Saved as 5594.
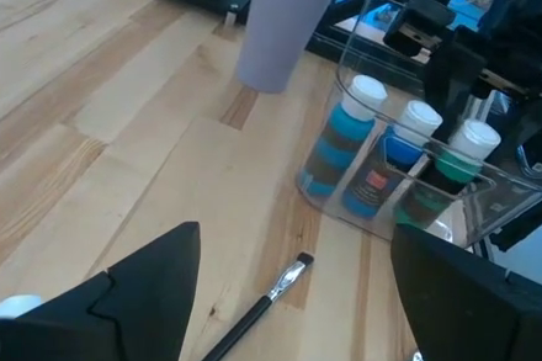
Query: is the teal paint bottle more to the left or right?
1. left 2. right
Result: 2
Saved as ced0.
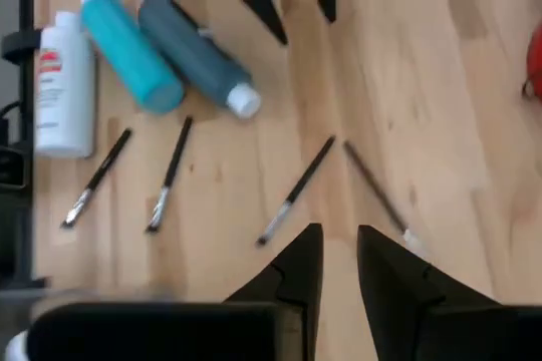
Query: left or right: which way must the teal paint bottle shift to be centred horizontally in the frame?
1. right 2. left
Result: 1
